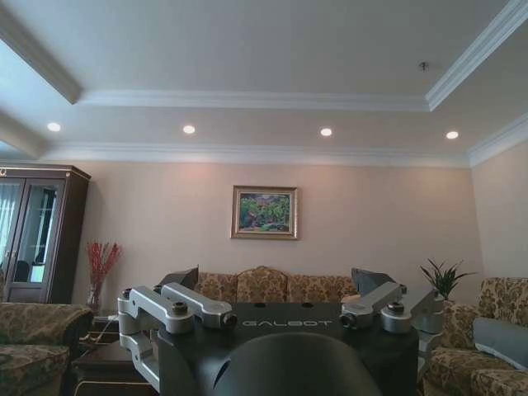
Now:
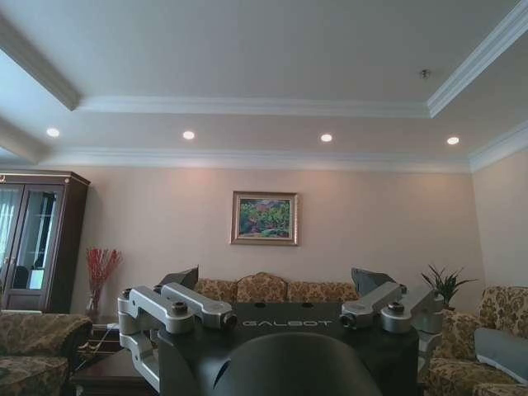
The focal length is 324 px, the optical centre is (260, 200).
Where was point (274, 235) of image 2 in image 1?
[274, 229]
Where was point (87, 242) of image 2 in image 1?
[88, 236]
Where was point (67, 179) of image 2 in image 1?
[68, 173]
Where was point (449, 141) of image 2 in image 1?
[448, 135]
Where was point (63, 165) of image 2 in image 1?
[64, 159]
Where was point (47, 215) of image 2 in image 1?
[48, 209]
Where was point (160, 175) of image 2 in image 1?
[160, 170]
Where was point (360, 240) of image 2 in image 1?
[359, 234]
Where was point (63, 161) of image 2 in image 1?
[63, 155]
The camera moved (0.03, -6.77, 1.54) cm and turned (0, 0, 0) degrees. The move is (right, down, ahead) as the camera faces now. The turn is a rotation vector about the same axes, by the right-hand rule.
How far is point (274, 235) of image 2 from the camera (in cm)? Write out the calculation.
In image 1: (274, 229)
Lens distortion: small
Without the rotation = (274, 229) rotated by (0, 0, 0) degrees = (274, 229)
Disparity in y = 229 - 235 = -6 px, too small to triangulate
Depth by eye: about 375.9 cm
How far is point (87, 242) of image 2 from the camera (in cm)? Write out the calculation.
In image 1: (88, 236)
Lens distortion: small
Without the rotation = (88, 236) rotated by (0, 0, 0) degrees = (88, 236)
Disparity in y = 236 - 242 = -6 px, too small to triangulate
Depth by eye: about 373.4 cm
